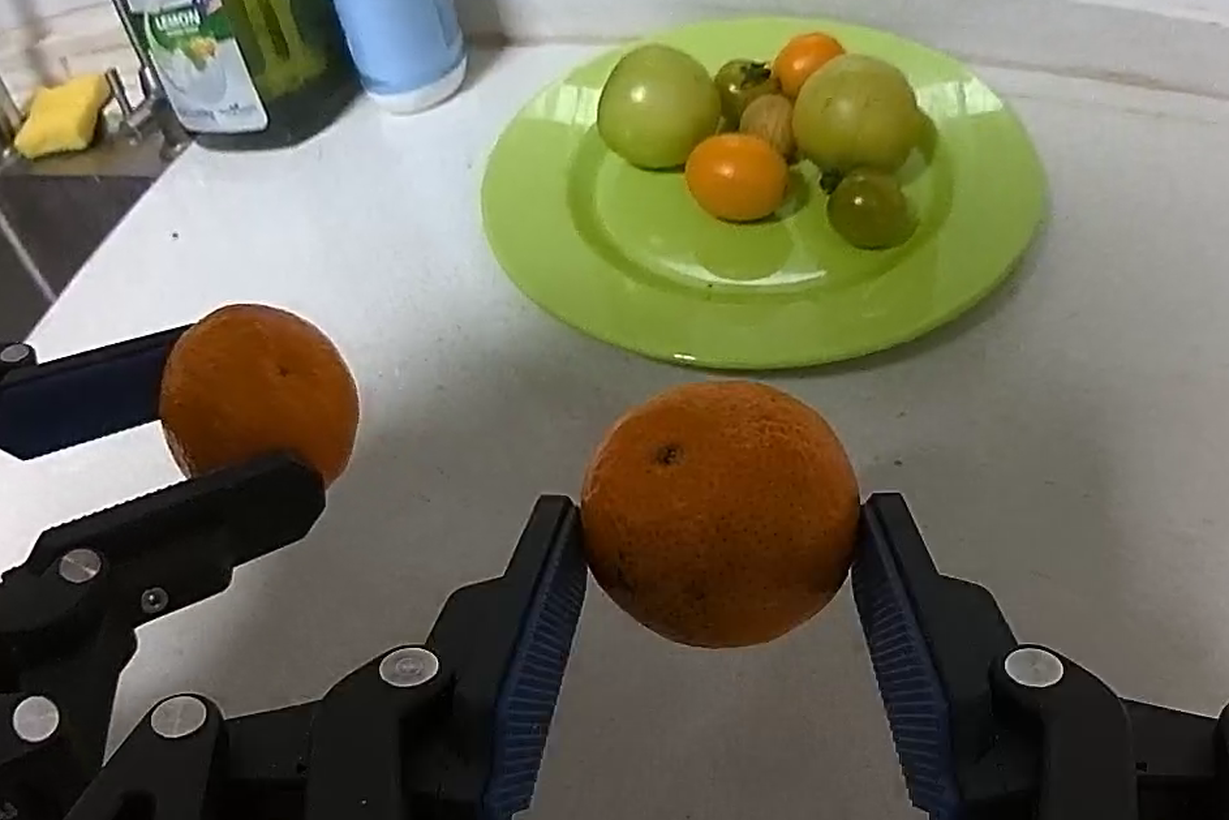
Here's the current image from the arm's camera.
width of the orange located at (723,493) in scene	3.9cm
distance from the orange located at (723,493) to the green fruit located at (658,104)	22.7cm
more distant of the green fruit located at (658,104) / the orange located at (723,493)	the green fruit
